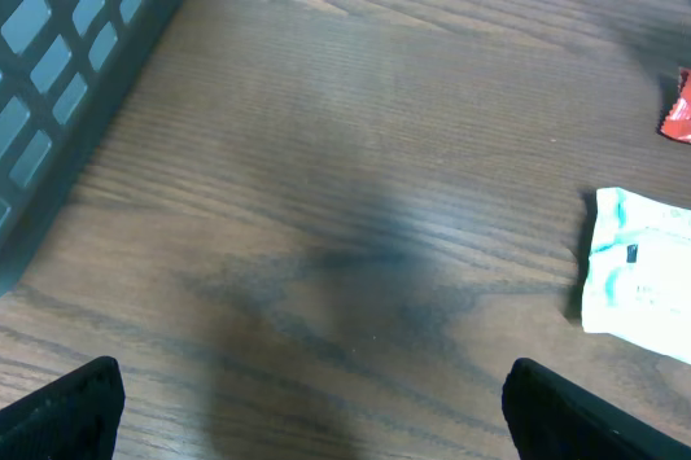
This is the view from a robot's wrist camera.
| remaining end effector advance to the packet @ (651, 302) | 4.0in |
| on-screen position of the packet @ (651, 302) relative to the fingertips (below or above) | above |
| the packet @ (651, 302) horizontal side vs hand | right |
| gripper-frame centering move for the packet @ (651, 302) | right 6.7in; down 2.0in |
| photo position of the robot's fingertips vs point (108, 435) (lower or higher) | higher |
